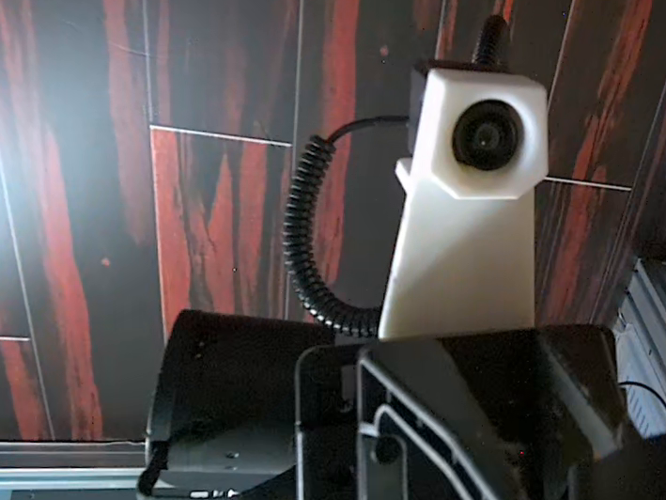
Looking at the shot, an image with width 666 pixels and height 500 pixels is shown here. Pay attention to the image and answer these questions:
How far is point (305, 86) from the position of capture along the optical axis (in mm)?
582

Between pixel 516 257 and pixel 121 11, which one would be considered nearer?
pixel 516 257

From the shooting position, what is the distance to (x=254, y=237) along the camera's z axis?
2.189 ft

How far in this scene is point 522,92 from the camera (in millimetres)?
159

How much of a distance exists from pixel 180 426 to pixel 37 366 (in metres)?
0.58

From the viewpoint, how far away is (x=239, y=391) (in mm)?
235

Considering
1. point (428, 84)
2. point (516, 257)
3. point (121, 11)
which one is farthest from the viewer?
point (121, 11)

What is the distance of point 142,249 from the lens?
68.2cm

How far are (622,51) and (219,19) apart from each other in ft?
1.14

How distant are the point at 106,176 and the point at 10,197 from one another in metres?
0.08

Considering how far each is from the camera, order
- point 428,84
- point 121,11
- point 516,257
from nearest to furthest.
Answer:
point 428,84 < point 516,257 < point 121,11

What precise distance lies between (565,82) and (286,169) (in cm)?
27.0

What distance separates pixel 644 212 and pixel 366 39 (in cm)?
33.2

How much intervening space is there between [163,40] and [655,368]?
0.52m

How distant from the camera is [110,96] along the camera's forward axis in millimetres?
602

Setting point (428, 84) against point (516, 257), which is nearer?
point (428, 84)

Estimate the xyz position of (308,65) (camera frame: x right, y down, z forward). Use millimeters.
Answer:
(-13, -148, 571)

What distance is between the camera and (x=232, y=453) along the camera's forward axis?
0.24 meters

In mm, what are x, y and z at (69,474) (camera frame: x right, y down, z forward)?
(-254, 219, 804)

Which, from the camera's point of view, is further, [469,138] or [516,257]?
[516,257]

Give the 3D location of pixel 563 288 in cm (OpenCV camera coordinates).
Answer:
(25.9, 4.1, 67.7)

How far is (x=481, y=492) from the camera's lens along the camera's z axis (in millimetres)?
104

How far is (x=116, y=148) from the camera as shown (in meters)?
0.63
